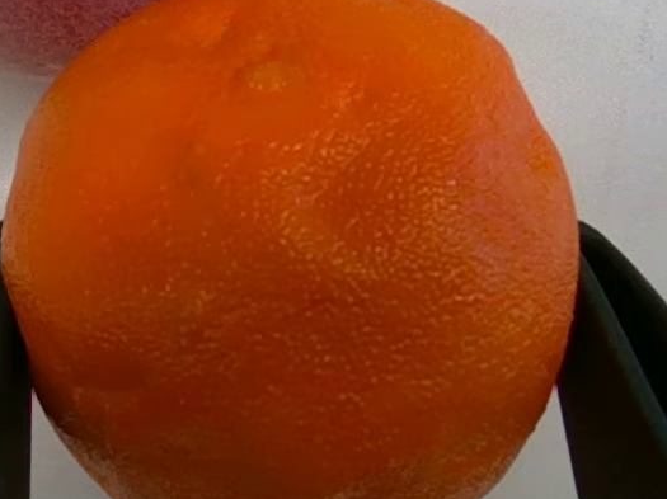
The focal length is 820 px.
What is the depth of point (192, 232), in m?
0.079
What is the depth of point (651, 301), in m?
0.099
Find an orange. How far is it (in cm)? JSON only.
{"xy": [291, 230], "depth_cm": 7.8}
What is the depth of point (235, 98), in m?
0.082
